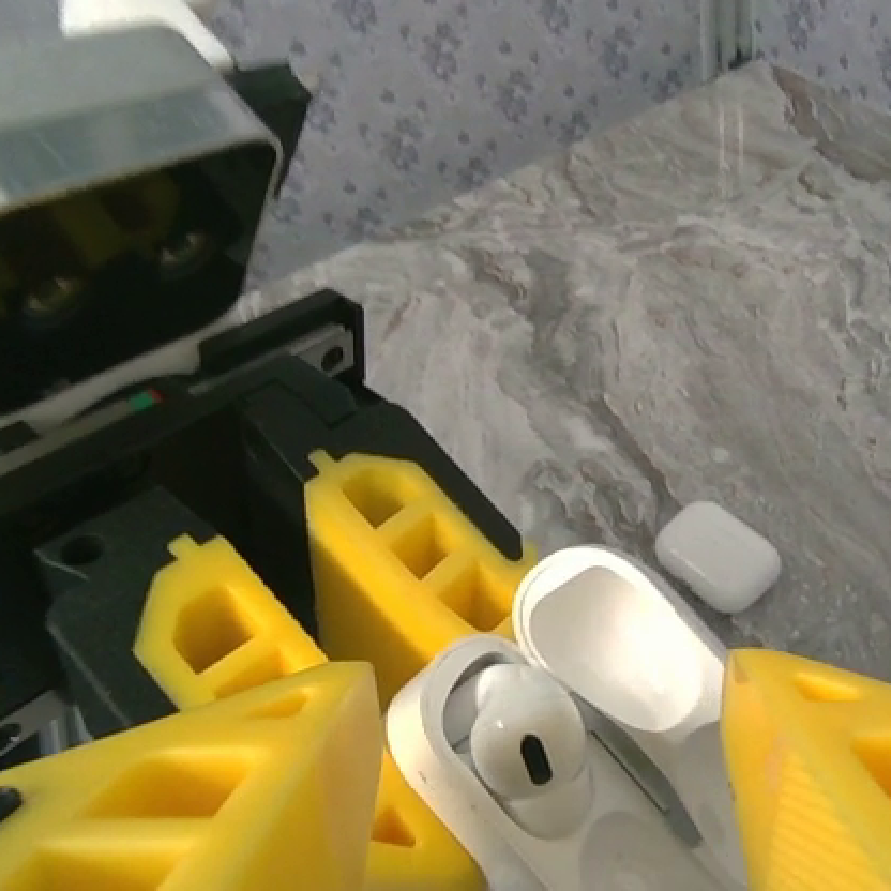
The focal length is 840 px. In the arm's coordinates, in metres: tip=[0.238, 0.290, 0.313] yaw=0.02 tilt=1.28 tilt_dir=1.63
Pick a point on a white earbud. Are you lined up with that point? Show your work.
White earbud: pixel (530, 731)
Spot straight below the gripper: (571, 764)
Gap right in the picture ~ -0.004 m
Gap up in the picture ~ 0.003 m
Picture right, in the arm's axes = (cos(yaw), sin(yaw)) = (cos(0.02), sin(0.02)) = (1.000, 0.020)
Picture up, in the arm's axes = (-sin(yaw), cos(yaw)) = (-0.020, 1.000)
Move = gap right * picture right + gap up * picture up = -0.004 * (1.000, 0.020) + 0.003 * (-0.020, 1.000) = (-0.004, 0.003) m
Target = tip + move = (0.238, 0.290) + (-0.004, 0.003) = (0.234, 0.293) m
Distance to move = sqrt((-0.004)**2 + 0.003**2) = 0.005 m
Lined up (within 0.02 m)? 0.005 < 0.02, so yes
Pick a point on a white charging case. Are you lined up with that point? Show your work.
White charging case: pixel (602, 622)
Spot straight below the gripper: (571, 764)
Gap right in the picture ~ 0.005 m
Gap up in the picture ~ 0.023 m
Picture right, in the arm's axes = (cos(yaw), sin(yaw)) = (cos(0.02), sin(0.02)) = (1.000, 0.020)
Picture up, in the arm's axes = (-sin(yaw), cos(yaw)) = (-0.020, 1.000)
Move = gap right * picture right + gap up * picture up = 0.005 * (1.000, 0.020) + 0.023 * (-0.020, 1.000) = (0.005, 0.023) m
Target = tip + move = (0.238, 0.290) + (0.005, 0.023) = (0.243, 0.313) m
Distance to move = sqrt(0.005**2 + 0.023**2) = 0.024 m
Lined up (within 0.02 m)? 0.024 >= 0.02, so no
